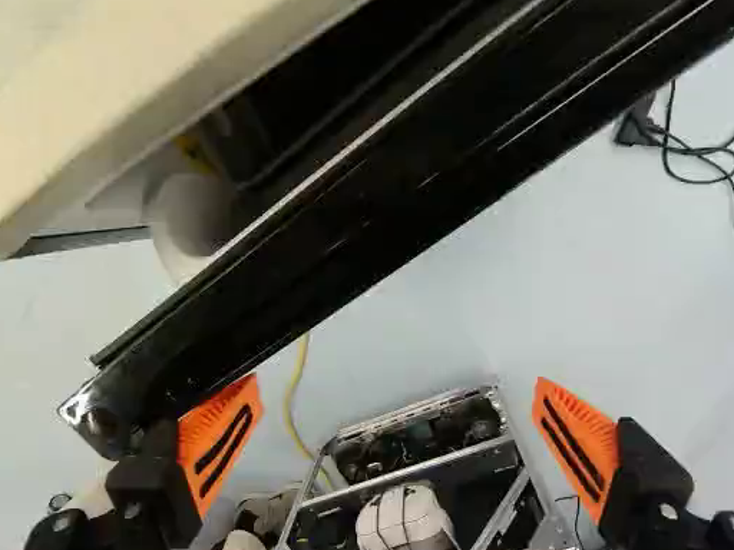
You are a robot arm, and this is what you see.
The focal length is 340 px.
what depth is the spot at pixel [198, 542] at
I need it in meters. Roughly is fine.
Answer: The spot at pixel [198, 542] sits 1.17 m from the camera.
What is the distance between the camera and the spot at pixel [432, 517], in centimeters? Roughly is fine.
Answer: Seen from the camera, the spot at pixel [432, 517] lies at a depth of 57 cm.
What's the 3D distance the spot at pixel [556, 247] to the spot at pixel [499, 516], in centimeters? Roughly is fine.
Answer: The actual distance between the spot at pixel [556, 247] and the spot at pixel [499, 516] is close to 65 cm.
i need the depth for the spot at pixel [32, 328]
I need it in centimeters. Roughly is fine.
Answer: The spot at pixel [32, 328] is at a depth of 110 cm.
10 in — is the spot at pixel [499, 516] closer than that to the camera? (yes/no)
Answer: no
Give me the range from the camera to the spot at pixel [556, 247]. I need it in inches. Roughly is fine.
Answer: The camera is separated from the spot at pixel [556, 247] by 34 in.
